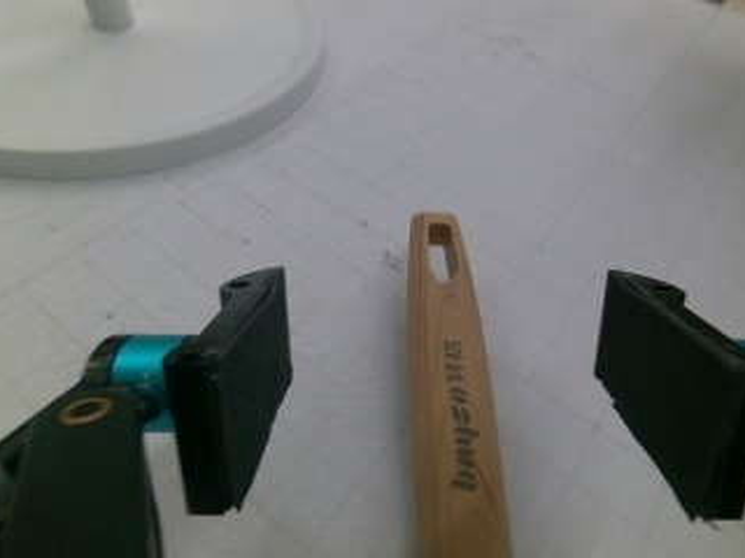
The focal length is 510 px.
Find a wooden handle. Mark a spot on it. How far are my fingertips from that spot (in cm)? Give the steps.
Where the fingertips would meet: at (438, 312), depth ≈ 11.4 cm
Wooden handle: at (462, 517), depth ≈ 11.7 cm
Forward = object depth - fingertip depth = 11.7 - 11.4 = 0.3 cm
Right of the fingertips ≈ 0.6 cm
Down from the fingertips ≈ 4.8 cm
Distance = √(forward² + right² + down²) = √(0.3² + 0.6² + 4.8²) = 4.8 cm
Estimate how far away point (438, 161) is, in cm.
22.8
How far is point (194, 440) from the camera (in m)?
0.07
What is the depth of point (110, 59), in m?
0.23
